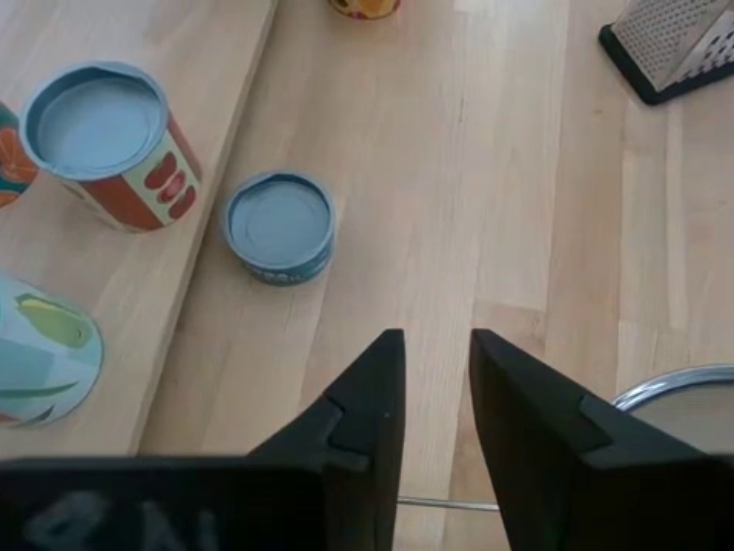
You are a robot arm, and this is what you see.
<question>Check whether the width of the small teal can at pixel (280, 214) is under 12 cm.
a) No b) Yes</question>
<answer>b) Yes</answer>
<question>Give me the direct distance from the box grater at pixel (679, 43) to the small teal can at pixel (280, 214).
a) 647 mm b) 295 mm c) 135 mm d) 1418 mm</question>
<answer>b) 295 mm</answer>
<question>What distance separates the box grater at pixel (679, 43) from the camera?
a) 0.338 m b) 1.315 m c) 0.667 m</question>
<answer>a) 0.338 m</answer>
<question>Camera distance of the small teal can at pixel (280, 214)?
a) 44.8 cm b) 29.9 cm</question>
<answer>b) 29.9 cm</answer>
